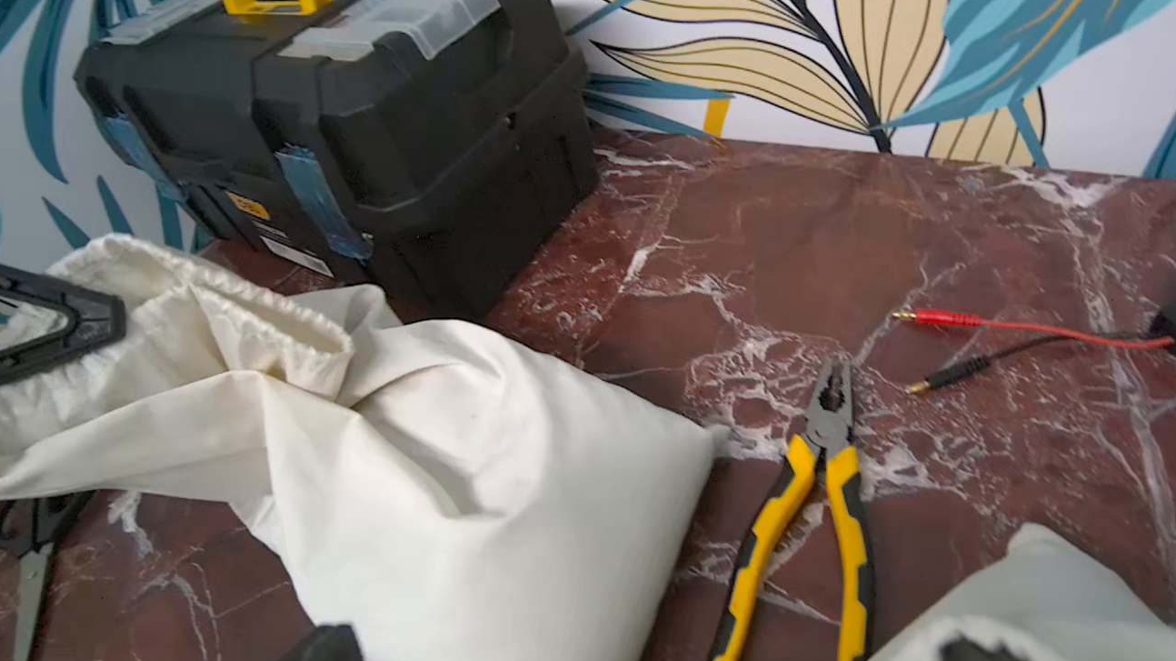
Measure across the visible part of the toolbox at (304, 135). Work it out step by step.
Real span ≈ 41.2 cm
Opposite edges: (104, 134), (588, 137)
Apparent span = sqrt((588 - 104)^2 + (137 - 134)^2) = 484 px
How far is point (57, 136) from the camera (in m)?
0.568
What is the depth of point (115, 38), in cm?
49.9
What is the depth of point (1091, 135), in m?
0.428
